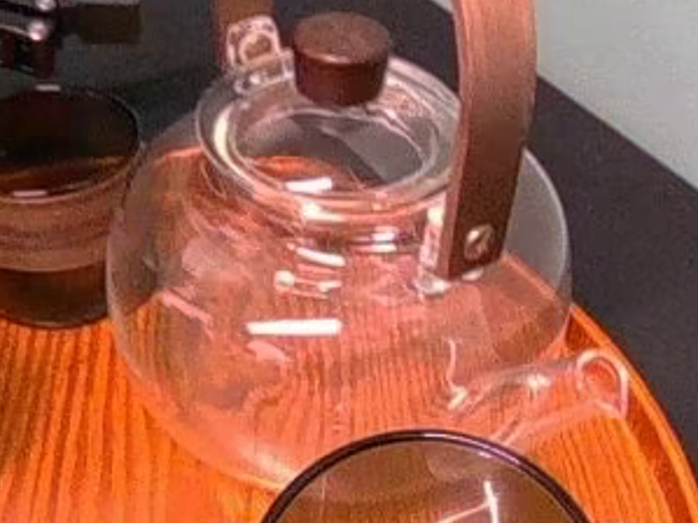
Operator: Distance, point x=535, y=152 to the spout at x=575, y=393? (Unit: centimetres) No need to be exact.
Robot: 24 centimetres
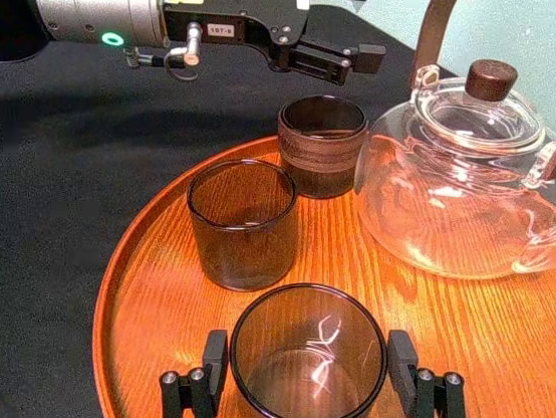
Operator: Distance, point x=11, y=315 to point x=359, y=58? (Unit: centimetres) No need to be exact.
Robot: 28 centimetres
